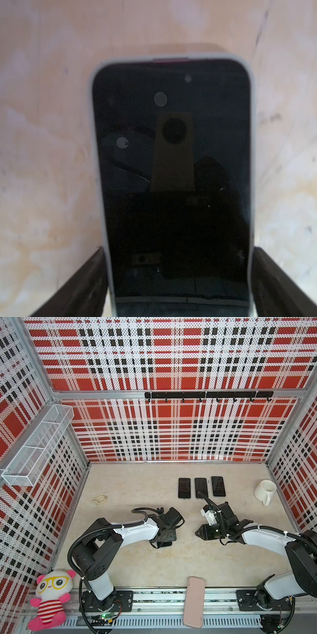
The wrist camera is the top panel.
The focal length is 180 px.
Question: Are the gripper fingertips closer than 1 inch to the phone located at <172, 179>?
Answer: no

